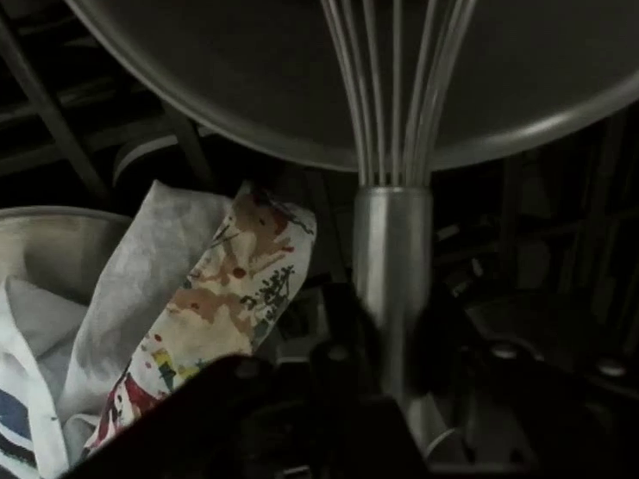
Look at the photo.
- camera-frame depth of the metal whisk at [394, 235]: 152 millimetres
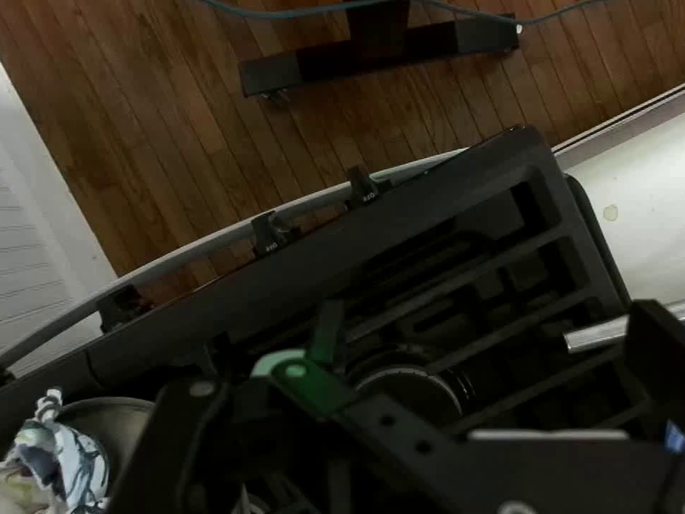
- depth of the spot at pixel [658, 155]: 389 millimetres
